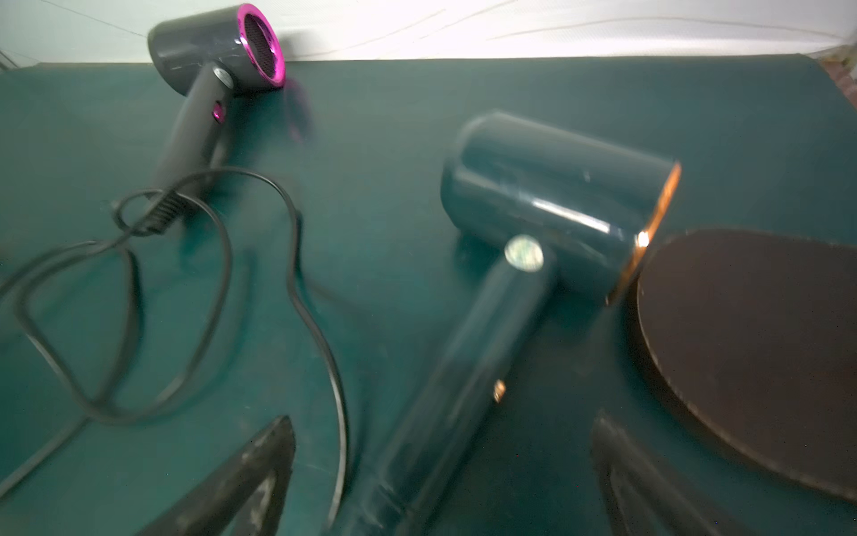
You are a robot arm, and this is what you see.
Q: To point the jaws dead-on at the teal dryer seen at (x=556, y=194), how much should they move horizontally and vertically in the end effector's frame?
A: right: 0.059 m, up: 0.047 m
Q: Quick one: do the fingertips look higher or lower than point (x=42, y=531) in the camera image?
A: higher
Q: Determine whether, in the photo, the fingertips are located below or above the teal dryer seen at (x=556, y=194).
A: below
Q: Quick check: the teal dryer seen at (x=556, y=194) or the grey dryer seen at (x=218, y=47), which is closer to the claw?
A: teal dryer
